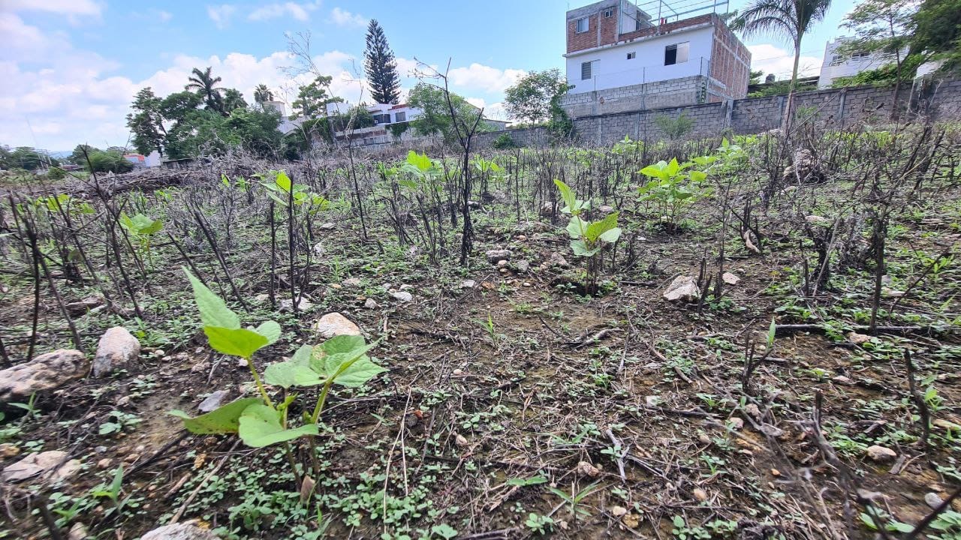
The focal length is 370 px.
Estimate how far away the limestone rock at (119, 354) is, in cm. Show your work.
Endpoints: (115, 326), (115, 371)
Actual span: about 18.9 cm
Span in pixels = 371 - 326 = 45 px
Depth = focal length * actual span / span in pixels = 370 * 18.9 / 45 = 155.4 cm
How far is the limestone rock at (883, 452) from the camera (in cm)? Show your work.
Endpoints: (865, 450), (897, 457)
Actual span: about 9.1 cm
Span in pixels = sqrt((897 - 865)^2 + (457 - 450)^2) = 33 px
Depth = focal length * actual span / span in pixels = 370 * 9.1 / 33 = 102.0 cm
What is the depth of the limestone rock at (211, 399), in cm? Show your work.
Endpoints: (199, 411), (229, 390)
Actual span: about 13.6 cm
Span in pixels = sqrt((229 - 199)^2 + (411 - 390)^2) = 37 px
Depth = focal length * actual span / span in pixels = 370 * 13.6 / 37 = 136.0 cm
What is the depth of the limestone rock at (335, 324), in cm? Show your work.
Endpoints: (315, 330), (358, 326)
Actual span: about 21.3 cm
Span in pixels = sqrt((358 - 315)^2 + (330 - 326)^2) = 43 px
Depth = focal length * actual span / span in pixels = 370 * 21.3 / 43 = 183.3 cm
